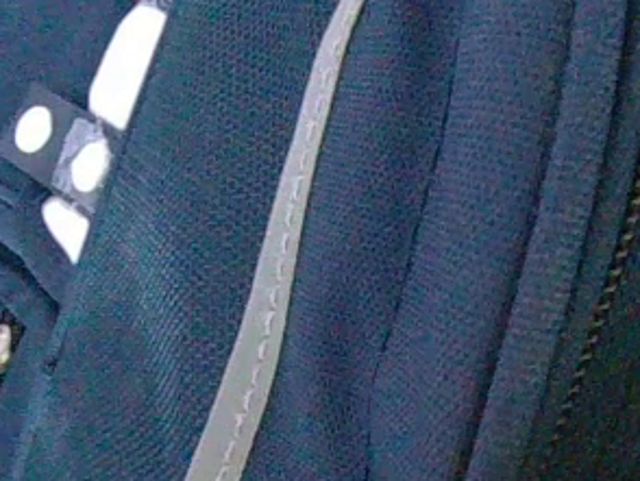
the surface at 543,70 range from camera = 3.3 in
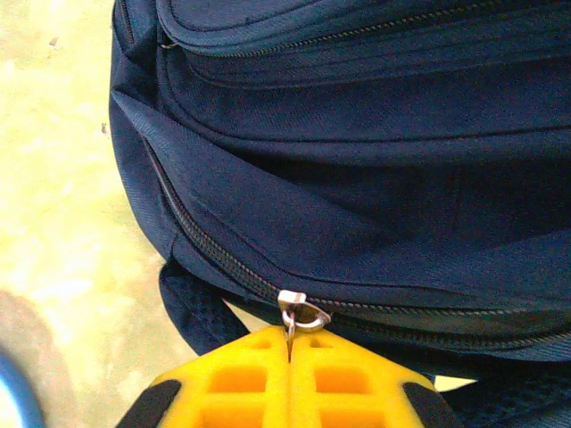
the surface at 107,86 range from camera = 7.9 in
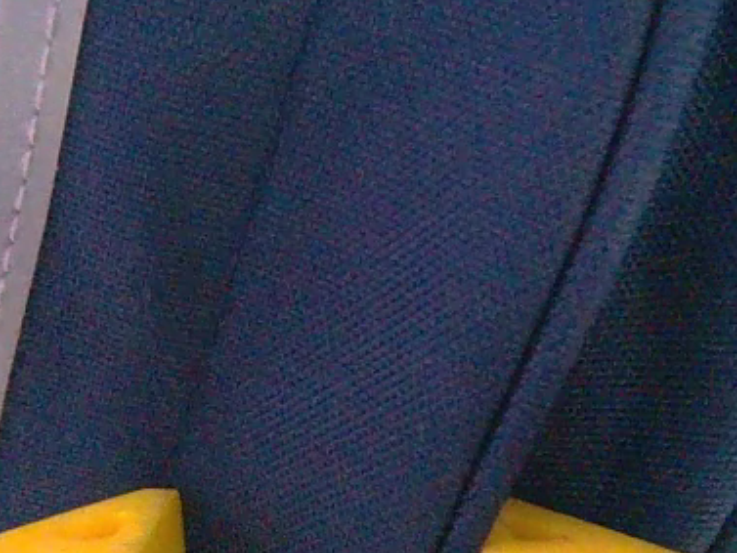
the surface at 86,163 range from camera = 3.3 in
